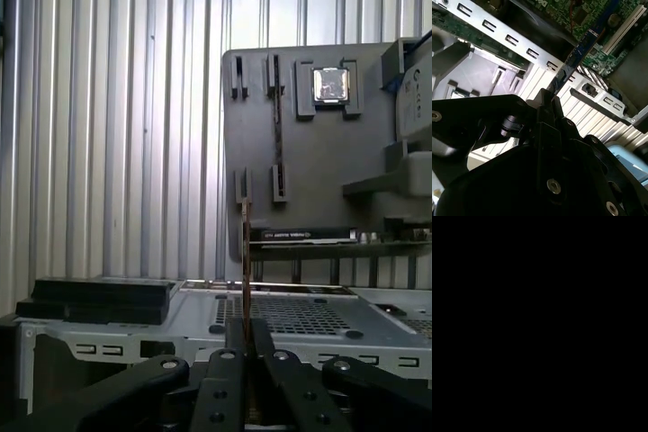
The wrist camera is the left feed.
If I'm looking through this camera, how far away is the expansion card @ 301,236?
283 millimetres.
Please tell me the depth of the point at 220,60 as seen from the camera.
363 millimetres.
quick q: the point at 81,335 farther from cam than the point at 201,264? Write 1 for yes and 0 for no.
0
